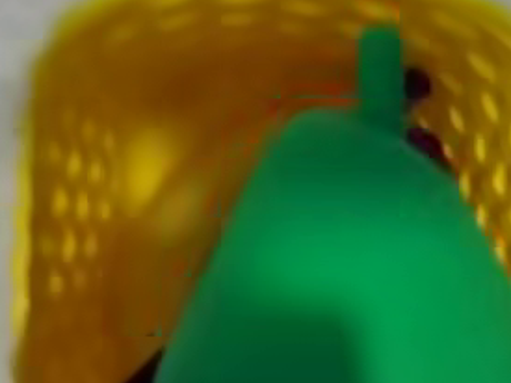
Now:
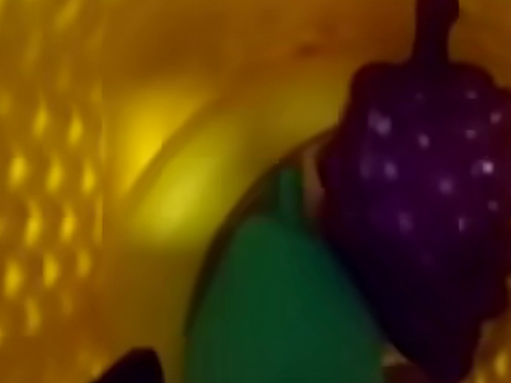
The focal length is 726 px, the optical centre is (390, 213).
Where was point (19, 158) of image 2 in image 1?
[61, 194]
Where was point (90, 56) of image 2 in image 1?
[107, 112]
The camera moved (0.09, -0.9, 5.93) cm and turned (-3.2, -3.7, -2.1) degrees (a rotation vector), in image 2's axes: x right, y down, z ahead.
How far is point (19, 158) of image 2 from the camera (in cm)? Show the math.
In image 1: (61, 194)
Lens distortion: too large to triangulate
Estimated depth ~ 15.5 cm
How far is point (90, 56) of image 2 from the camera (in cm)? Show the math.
In image 1: (107, 112)
Lens distortion: too large to triangulate
Estimated depth ~ 18.9 cm
